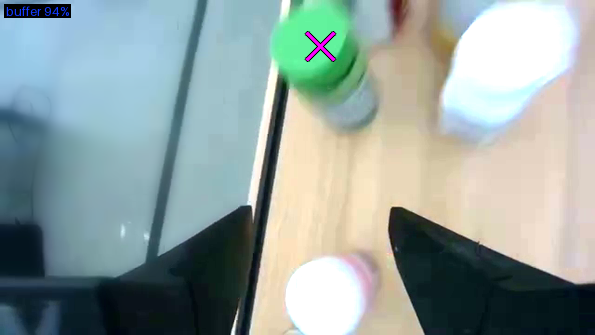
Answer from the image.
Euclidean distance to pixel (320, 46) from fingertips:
8.8 cm
